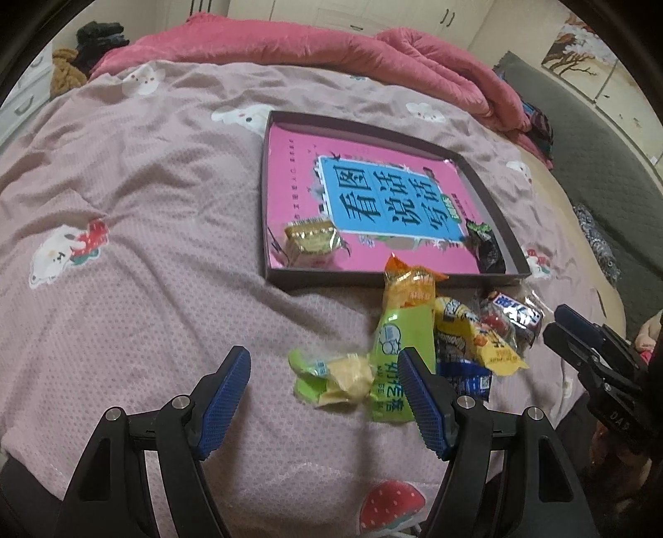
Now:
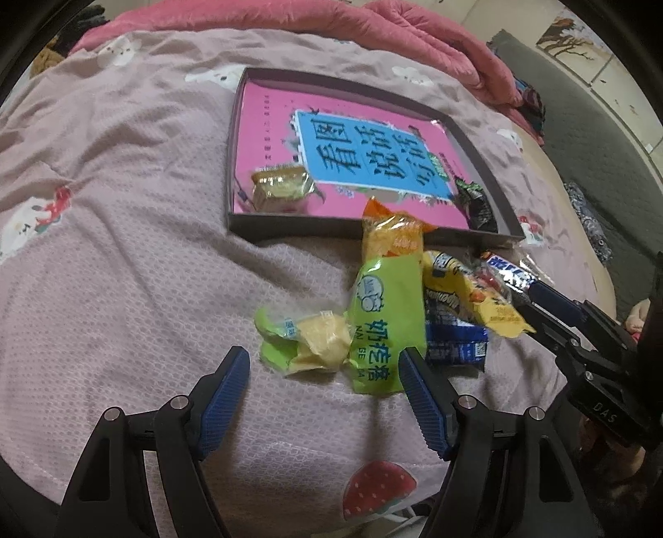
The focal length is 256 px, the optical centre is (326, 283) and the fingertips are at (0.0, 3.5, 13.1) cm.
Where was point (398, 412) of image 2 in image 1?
[411, 438]
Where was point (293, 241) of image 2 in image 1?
[323, 291]
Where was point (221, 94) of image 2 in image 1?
[249, 139]
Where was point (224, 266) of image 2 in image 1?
[262, 312]
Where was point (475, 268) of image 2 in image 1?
[483, 308]
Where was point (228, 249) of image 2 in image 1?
[266, 298]
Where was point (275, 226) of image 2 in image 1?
[308, 278]
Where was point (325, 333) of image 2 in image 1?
[351, 372]
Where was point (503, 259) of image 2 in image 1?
[509, 297]
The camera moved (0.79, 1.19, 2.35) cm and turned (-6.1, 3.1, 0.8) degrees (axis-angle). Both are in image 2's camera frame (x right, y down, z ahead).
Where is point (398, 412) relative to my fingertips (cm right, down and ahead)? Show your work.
Same point in image 1: (411, 438)
Lens distortion: too large to triangulate
Estimated depth ≈ 14.1 cm
Right of the camera ≈ 4.5 cm
Down from the camera ≈ 8.1 cm
Offset = (right, down, depth) − fingertips = (4.5, 8.1, 14.1) − (0.0, 3.5, 13.1) = (4.5, 4.6, 1.0) cm
Between the fingers? no
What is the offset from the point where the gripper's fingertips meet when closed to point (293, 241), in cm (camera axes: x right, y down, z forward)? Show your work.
Same point in image 1: (323, 291)
Lens distortion: small
Corrected for the turn = (323, 291) rotated by (6.1, -3.1, -0.8) degrees = (309, 264)
Disparity in y = 264 − 241 = 23 px
Pixels from centre = 264 − 283 = -19 px
Depth = (focal length × move down − pixels from centre × move ahead) / disparity = (256 × 1.19 − (-19) × 2.35) / 23 = (304.64 − (-44.65)) / 23 = 349.29 / 23 = 15.2 cm
Right of the camera = (x − centre x) × depth / focal length = (293 − 326) × 15.2 / 256 = -2.0 cm
Down from the camera = (y − centre y) × depth / focal length = (241 − 283) × 15.2 / 256 = -2.5 cm
Offset = (right, down, depth) − fingertips = (-2.0, -2.5, 15.2) − (0.0, 3.5, 13.1) = (-2.0, -6.0, 2.1) cm
Between the fingers? no
